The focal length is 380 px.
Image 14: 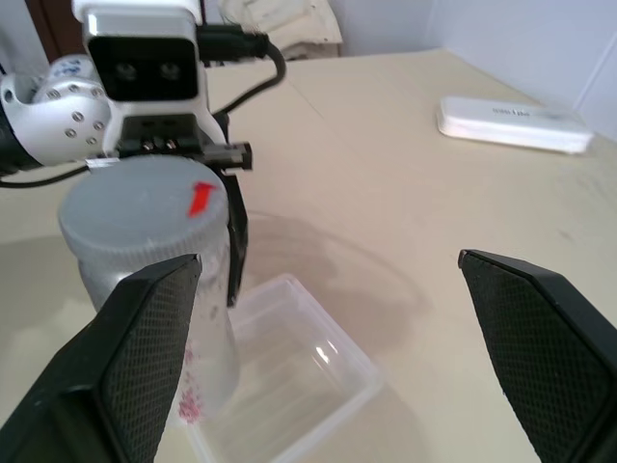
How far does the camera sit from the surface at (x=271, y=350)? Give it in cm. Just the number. 28.5
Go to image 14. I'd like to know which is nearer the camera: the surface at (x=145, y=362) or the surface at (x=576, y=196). surface at (x=145, y=362)
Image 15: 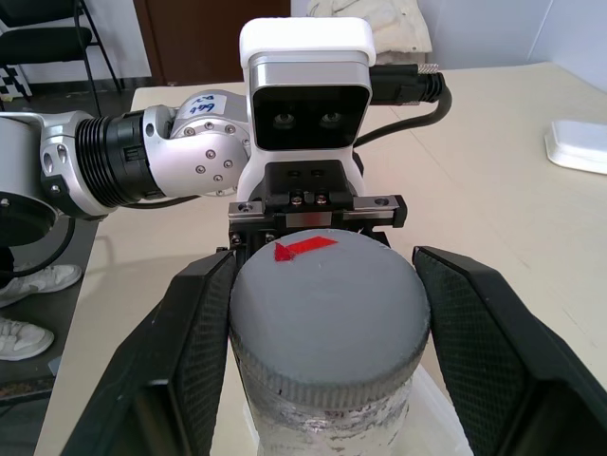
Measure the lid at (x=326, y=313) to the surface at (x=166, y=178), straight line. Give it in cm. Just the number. 17.9
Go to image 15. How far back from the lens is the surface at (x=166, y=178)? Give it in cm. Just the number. 23.3
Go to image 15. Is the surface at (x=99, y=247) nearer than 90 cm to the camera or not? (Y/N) Y.
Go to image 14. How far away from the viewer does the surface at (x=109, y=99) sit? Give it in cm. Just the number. 18.2
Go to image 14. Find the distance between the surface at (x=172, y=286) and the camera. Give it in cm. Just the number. 8.3
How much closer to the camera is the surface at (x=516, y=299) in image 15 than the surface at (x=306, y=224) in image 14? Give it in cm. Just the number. 32.5
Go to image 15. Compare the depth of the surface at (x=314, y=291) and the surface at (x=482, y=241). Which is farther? surface at (x=482, y=241)
